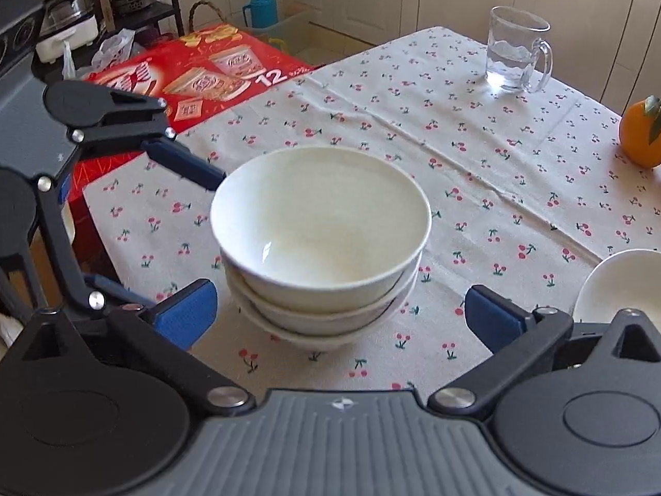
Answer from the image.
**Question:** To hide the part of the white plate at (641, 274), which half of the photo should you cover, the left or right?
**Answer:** right

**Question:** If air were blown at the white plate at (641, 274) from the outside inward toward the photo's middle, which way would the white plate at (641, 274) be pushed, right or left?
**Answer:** left

